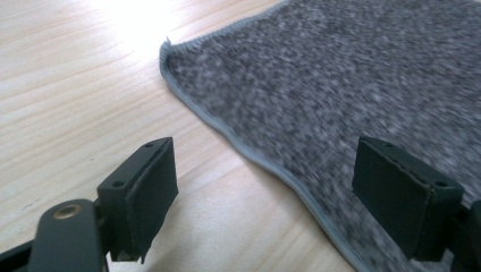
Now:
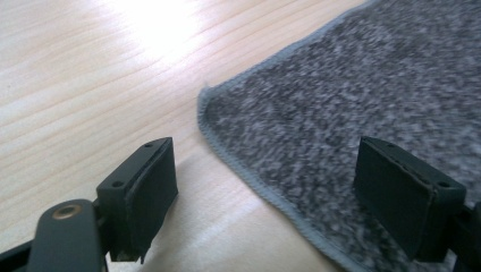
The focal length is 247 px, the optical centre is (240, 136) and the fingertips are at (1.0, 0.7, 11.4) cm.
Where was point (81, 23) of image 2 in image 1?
[56, 17]
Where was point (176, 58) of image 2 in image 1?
[147, 52]
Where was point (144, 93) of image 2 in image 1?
[115, 83]
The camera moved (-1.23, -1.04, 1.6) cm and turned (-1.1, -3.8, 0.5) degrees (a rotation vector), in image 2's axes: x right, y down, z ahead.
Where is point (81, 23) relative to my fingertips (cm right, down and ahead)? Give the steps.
In image 1: (56, 17)
Lens distortion: small
Without the rotation = (56, 17) rotated by (1.1, 3.8, -0.5) degrees = (78, 18)
Disparity in y = 18 - 23 = -5 px, too small to triangulate
Depth by eye ≈ 15.4 cm
Right of the camera ≈ -10.1 cm
Down from the camera ≈ -7.1 cm
Offset = (right, down, depth) - fingertips = (-10.1, -7.1, 15.4) - (1.0, 0.7, 11.4) = (-11.1, -7.8, 4.0) cm
Would the fingertips close on that exact spot? no
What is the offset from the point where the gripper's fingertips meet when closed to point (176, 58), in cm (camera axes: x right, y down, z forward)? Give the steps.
In image 1: (147, 52)
Lens distortion: small
Without the rotation = (147, 52) rotated by (1.1, 3.8, -0.5) degrees = (164, 49)
Disparity in x = 164 - 176 = -12 px
Pixels from centre = 164 - 240 = -76 px
Depth = (focal length * move right - pixels from centre * move ahead) / disparity = (247 * (-1.23) - (-76) * 1.6) / (-12) = (-303.81 - (-121.6)) / (-12) = -182.21 / (-12) = 15.2 cm
Right of the camera = (x - centre x) * depth / focal length = (176 - 240) * 15.2 / 247 = -3.9 cm
Down from the camera = (y - centre y) * depth / focal length = (58 - 136) * 15.2 / 247 = -4.8 cm
Offset = (right, down, depth) - fingertips = (-3.9, -4.8, 15.2) - (1.0, 0.7, 11.4) = (-4.9, -5.5, 3.8) cm
Would the fingertips close on that exact spot? no
